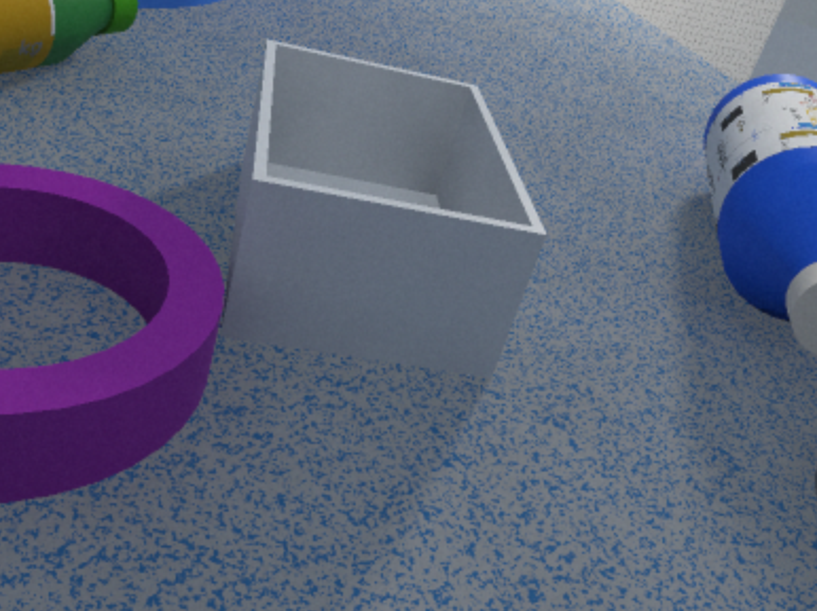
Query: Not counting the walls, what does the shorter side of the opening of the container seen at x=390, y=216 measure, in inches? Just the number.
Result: 3
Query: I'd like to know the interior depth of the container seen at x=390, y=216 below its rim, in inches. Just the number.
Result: 2
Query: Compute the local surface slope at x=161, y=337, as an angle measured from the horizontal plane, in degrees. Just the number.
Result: 0
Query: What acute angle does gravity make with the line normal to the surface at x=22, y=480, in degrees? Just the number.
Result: 90
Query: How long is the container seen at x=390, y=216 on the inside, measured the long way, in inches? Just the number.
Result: 4
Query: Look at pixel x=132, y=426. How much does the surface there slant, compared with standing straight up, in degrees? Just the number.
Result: 0
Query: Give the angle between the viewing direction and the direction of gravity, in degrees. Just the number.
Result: 58
